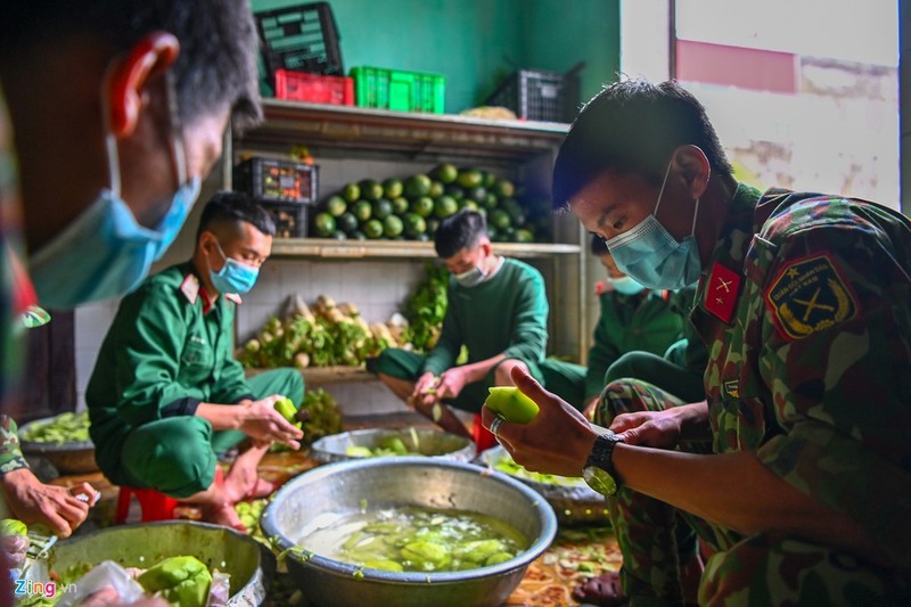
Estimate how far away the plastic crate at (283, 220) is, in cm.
405.5
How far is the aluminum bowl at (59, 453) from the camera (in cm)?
291.0
